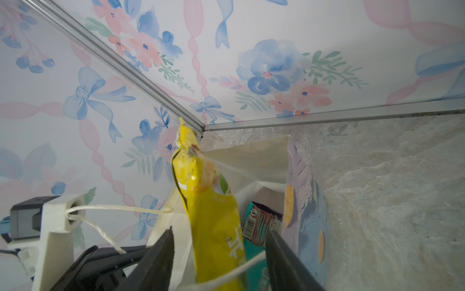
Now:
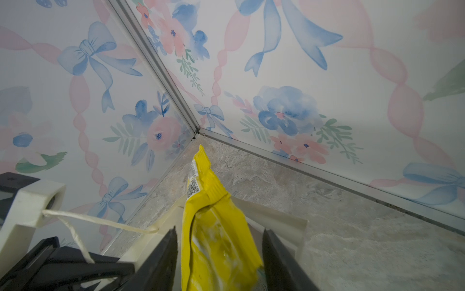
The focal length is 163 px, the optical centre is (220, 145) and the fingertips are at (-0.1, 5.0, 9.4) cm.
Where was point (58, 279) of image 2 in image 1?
[98, 270]
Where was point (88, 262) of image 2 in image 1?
[121, 253]
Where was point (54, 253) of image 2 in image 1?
[93, 254]
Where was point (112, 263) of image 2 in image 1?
[141, 249]
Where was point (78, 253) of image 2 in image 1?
[111, 249]
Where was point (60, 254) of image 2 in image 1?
[97, 253]
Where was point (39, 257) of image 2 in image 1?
[83, 262]
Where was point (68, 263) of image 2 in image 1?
[105, 258]
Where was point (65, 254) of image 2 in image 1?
[101, 252]
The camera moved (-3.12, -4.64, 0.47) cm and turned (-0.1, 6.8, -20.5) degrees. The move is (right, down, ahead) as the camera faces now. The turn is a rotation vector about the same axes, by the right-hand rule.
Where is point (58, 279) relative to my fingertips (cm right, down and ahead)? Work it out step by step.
Same point in image 1: (98, 270)
Lens distortion: small
Without the rotation = (98, 270) rotated by (0.1, -6.8, 20.5) degrees = (23, 224)
Parallax in y = 224 - 279 = -55 px
Pixels from centre = 224 - 145 = 79 px
Depth = (focal length × move down - pixels from centre × move ahead) / parallax = (163 × (-4.64) - 79 × 0.47) / (-55) = (-756.32 - 37.13) / (-55) = -793.45 / (-55) = 14.4 cm
Right of the camera ≈ -14.3 cm
Down from the camera ≈ 11.1 cm
Offset = (right, down, depth) - fingertips = (-14.3, 11.1, 14.4) - (-0.1, 5.0, 9.4) = (-14.2, 6.1, 5.0) cm
If I closed now, would that point be between the fingertips? no
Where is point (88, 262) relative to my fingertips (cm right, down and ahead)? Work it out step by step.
Same point in image 1: (121, 253)
Lens distortion: small
Without the rotation = (121, 253) rotated by (0.1, -6.8, 20.5) degrees = (57, 214)
Parallax in y = 214 - 262 = -48 px
Pixels from centre = 214 - 145 = 69 px
Depth = (focal length × move down - pixels from centre × move ahead) / parallax = (163 × (-4.64) - 69 × 0.47) / (-48) = (-756.32 - 32.43) / (-48) = -788.75 / (-48) = 16.4 cm
Right of the camera ≈ -13.2 cm
Down from the camera ≈ 11.0 cm
Offset = (right, down, depth) - fingertips = (-13.2, 11.0, 16.4) - (-0.1, 5.0, 9.4) = (-13.1, 6.0, 7.0) cm
If I closed now, would that point be between the fingertips? no
